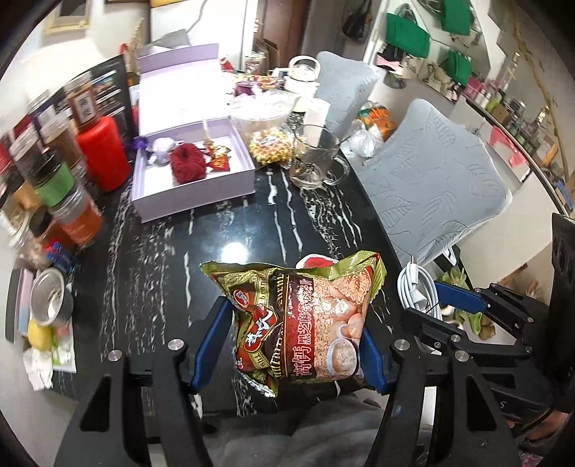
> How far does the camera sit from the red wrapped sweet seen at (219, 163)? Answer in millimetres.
Around 413 millimetres.
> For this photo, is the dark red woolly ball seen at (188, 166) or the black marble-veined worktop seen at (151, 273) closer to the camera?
Going with the black marble-veined worktop.
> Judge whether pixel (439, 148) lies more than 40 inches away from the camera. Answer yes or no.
no
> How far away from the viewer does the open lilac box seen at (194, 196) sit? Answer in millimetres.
That's 354 millimetres.
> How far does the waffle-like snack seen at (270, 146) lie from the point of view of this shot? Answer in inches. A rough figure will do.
Estimated at 17 inches.
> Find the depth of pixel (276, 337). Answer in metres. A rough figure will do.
Looks like 0.09 metres.
